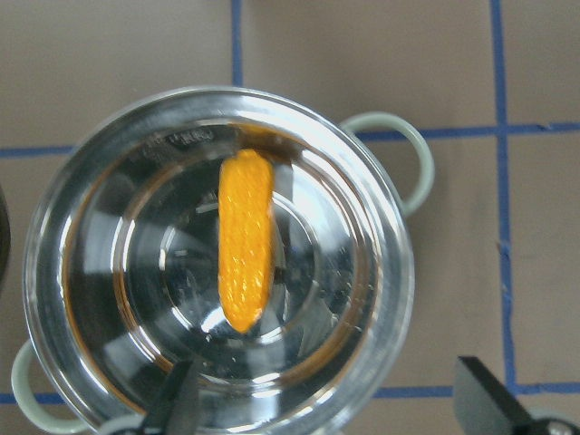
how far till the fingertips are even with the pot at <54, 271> ~14.6 cm
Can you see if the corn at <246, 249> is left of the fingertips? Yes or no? Yes
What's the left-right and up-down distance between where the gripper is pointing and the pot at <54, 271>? Left 18.5 cm; up 0.2 cm
